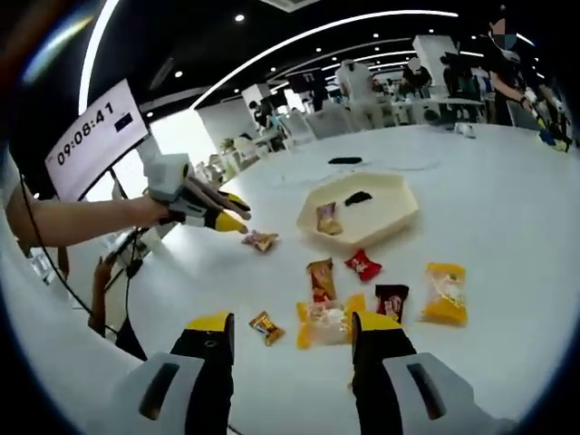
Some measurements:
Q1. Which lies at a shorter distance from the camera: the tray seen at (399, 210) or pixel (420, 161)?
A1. the tray seen at (399, 210)

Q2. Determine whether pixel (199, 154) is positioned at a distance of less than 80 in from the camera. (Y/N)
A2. N

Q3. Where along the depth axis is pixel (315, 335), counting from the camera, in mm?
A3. 167 mm

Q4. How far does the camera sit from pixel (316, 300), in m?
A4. 0.20 m

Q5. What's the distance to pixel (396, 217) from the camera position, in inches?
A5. 11 in

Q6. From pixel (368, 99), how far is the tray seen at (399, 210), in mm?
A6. 2144 mm

